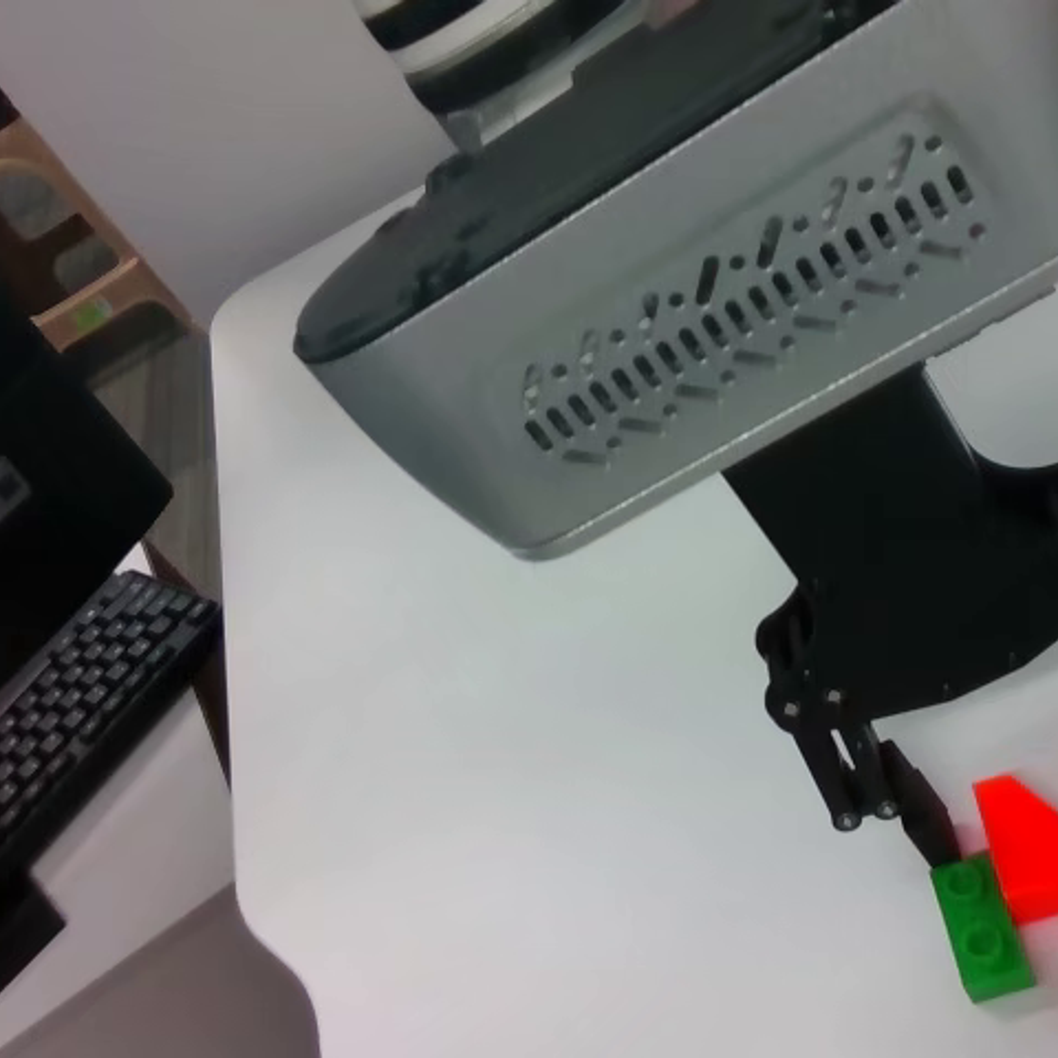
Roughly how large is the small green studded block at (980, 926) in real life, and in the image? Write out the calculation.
Real span ≈ 3.0 cm
Edges: (959, 863), (1003, 992)
Span in pixels = sqrt((1003 - 959)^2 + (992 - 863)^2) = 136 px
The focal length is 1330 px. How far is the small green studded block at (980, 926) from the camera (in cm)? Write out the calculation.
Distance = focal length * real span / span in pixels = 1330 * 3.0 / 136 = 29.3 cm
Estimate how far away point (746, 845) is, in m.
0.362
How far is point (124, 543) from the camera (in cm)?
79.9
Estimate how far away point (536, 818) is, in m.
0.397
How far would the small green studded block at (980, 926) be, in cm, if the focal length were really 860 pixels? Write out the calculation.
Distance = focal length * real span / span in pixels = 860 * 3.0 / 136 = 19.0 cm
